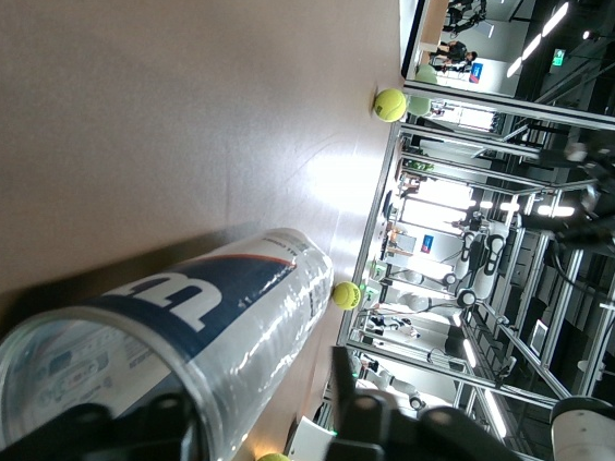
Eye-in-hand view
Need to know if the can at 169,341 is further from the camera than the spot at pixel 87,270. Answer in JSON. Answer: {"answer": false}
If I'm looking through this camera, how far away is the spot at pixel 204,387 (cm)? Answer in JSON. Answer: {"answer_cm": 12.5}
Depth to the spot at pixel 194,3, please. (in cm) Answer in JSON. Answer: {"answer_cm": 18.3}
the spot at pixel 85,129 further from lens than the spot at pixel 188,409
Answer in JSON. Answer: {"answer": true}
